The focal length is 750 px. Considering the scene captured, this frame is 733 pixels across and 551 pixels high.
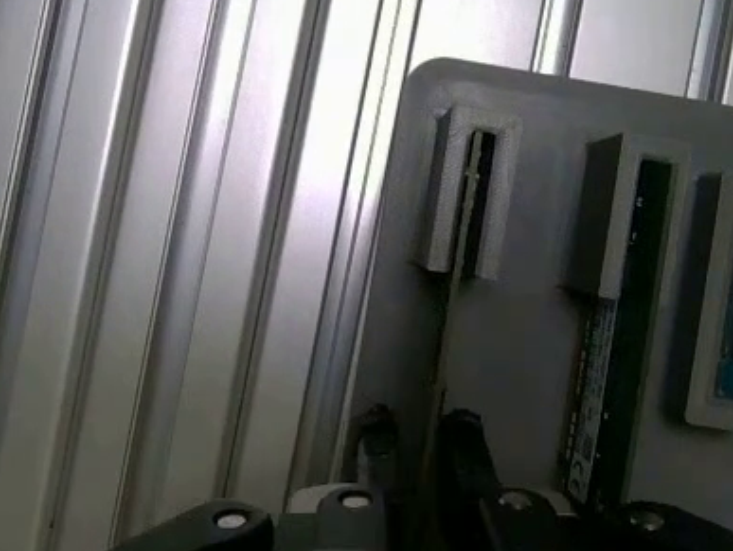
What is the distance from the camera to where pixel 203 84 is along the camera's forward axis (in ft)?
0.580

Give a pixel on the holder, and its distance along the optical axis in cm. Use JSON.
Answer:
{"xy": [529, 381], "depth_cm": 17.8}

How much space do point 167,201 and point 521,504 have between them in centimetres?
11.0

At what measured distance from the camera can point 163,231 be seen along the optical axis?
0.178 meters

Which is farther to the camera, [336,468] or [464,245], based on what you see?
[336,468]

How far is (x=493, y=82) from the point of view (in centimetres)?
17.5

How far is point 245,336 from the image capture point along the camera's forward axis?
181 mm

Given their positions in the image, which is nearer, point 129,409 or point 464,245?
point 464,245

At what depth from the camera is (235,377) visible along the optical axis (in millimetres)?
181

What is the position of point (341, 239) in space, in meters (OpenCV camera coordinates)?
(-0.006, -0.009, 0.181)

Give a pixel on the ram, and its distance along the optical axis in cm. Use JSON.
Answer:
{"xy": [464, 207], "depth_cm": 15.7}

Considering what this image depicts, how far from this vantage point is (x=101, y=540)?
0.181 metres

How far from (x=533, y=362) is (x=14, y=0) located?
15.1cm

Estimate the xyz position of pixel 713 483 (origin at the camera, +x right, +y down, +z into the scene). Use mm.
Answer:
(83, 49, 182)

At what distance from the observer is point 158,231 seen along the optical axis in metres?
0.178

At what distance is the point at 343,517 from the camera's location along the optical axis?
0.104 metres

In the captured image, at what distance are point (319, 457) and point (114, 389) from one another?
0.169 ft

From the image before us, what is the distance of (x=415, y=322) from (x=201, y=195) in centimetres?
6.0
